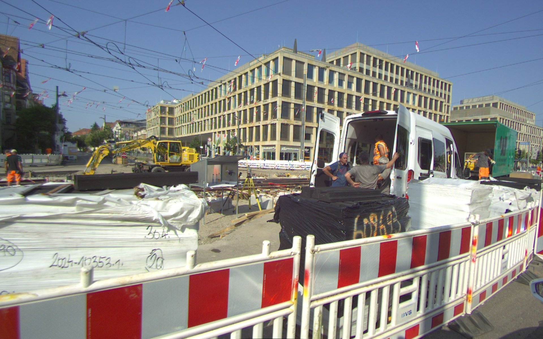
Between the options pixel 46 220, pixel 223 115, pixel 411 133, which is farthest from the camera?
pixel 223 115

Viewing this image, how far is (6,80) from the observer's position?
163 feet

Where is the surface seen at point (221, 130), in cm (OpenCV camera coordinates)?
(-1098, -823, 5878)

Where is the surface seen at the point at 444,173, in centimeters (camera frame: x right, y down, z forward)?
(533, 6, 868)

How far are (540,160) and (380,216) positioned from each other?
2750 centimetres

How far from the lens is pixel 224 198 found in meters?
10.7

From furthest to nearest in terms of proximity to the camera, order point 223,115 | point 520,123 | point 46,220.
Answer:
1. point 223,115
2. point 46,220
3. point 520,123

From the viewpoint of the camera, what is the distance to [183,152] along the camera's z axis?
2271 cm

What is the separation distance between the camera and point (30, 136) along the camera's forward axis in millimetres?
43003

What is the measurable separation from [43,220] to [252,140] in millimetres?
49356

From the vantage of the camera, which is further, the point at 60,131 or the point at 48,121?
the point at 48,121

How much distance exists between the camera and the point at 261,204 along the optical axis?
37.2 feet

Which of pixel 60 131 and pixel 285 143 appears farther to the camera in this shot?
pixel 285 143

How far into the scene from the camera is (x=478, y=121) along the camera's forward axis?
15026 millimetres

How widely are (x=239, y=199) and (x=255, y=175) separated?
25.1ft

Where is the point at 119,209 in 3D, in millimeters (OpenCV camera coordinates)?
(-870, 204, 1573)

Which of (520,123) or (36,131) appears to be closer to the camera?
(520,123)

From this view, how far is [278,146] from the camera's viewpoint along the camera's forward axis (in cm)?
4947

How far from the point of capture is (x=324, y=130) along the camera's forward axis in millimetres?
7064

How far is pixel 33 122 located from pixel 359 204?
204 ft

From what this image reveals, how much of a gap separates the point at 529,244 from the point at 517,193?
0.84m

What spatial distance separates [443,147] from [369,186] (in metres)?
4.88

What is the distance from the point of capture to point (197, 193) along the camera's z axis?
12.7 metres
